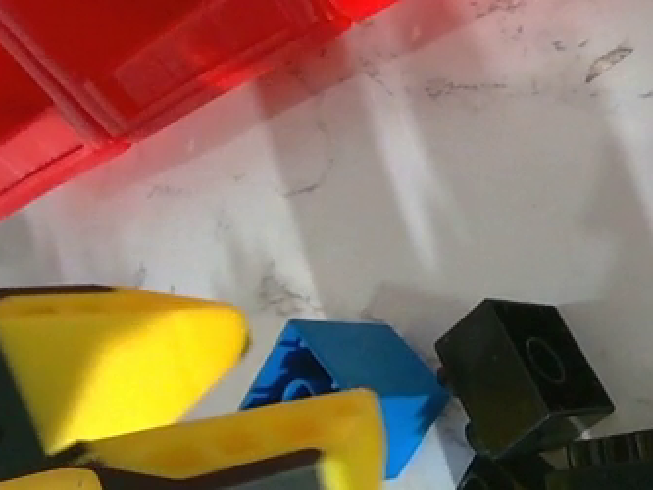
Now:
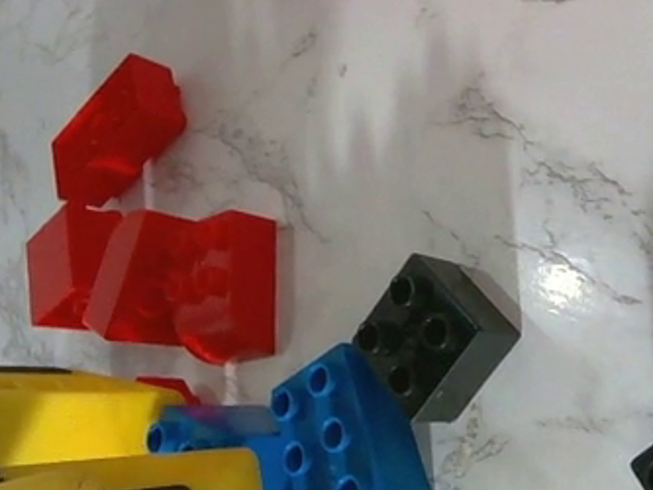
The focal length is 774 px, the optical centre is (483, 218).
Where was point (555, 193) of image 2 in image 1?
hidden
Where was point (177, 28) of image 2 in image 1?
hidden
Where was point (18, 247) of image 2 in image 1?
out of view
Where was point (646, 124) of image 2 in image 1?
[390, 268]
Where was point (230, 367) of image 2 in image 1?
out of view
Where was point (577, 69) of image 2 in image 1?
[335, 239]
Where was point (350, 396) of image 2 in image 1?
out of view
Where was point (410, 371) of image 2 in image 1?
out of view
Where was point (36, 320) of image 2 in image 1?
out of view
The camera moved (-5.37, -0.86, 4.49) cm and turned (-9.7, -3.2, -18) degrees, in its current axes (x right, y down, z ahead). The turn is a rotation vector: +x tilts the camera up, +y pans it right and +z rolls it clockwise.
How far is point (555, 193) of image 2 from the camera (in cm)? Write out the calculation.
Same point in image 1: hidden, so can't triangulate
Estimated depth ≈ 20.7 cm
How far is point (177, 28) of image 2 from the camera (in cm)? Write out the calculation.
Same point in image 1: hidden, so can't triangulate
Estimated depth ≈ 33.9 cm
